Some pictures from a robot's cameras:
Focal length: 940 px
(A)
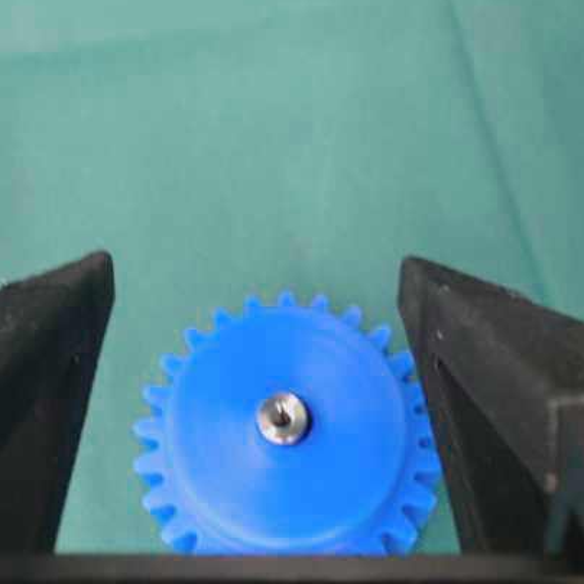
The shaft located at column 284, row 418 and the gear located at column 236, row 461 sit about 15 mm from each other.
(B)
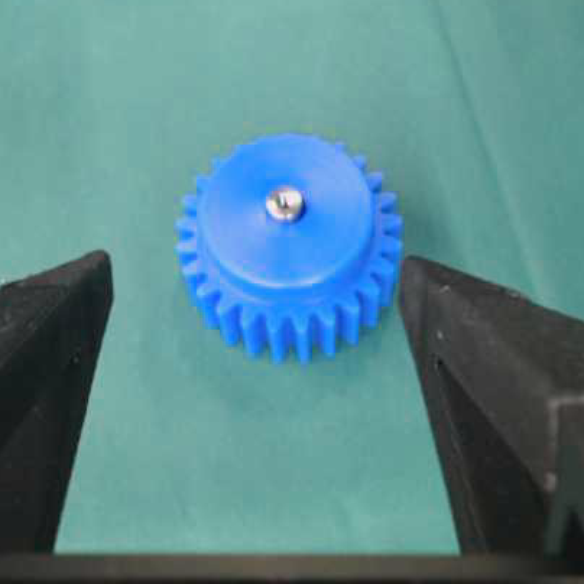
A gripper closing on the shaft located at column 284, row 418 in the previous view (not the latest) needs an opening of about 12 mm.
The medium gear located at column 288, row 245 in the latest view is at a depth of 309 mm.
